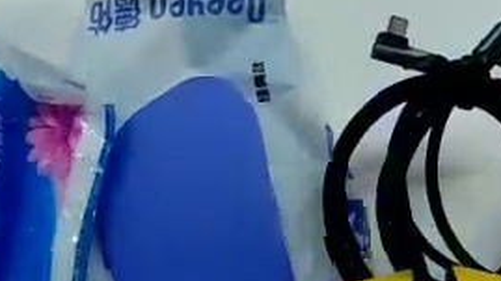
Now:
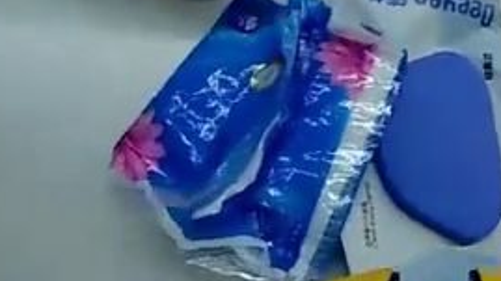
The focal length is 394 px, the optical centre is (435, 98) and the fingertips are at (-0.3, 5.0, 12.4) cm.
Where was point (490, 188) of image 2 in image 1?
[273, 271]
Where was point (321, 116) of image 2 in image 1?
[34, 220]
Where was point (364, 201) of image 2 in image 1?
out of view
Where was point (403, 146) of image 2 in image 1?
[138, 237]
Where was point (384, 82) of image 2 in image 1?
[91, 158]
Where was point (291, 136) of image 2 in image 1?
[11, 255]
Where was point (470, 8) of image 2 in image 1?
[226, 2]
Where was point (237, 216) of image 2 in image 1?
out of view
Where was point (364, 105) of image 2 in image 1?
[73, 194]
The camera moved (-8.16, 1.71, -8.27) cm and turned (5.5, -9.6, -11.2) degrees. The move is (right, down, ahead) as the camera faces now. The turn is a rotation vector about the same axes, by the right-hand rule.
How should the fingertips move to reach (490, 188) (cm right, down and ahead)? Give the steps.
Same point in image 1: (273, 271)
Lens distortion: too large to triangulate
Estimated depth ~ 21.0 cm
Right of the camera = (x - centre x) * depth / focal length = (490 - 435) * 21.0 / 394 = 2.9 cm
Down from the camera = (y - centre y) * depth / focal length = (188 - 98) * 21.0 / 394 = 4.8 cm
Offset = (right, down, depth) - fingertips = (2.9, 4.8, 21.0) - (-0.3, 5.0, 12.4) = (3.2, -0.2, 8.6) cm
Would the fingertips close on that exact spot? no
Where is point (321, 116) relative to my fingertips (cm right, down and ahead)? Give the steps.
Same point in image 1: (34, 220)
Lens distortion: too large to triangulate
Estimated depth ~ 18.0 cm
Right of the camera ~ -5.4 cm
Down from the camera ~ 0.8 cm
Offset = (right, down, depth) - fingertips = (-5.4, 0.8, 18.0) - (-0.3, 5.0, 12.4) = (-5.1, -4.2, 5.6) cm
Would the fingertips close on that exact spot? no
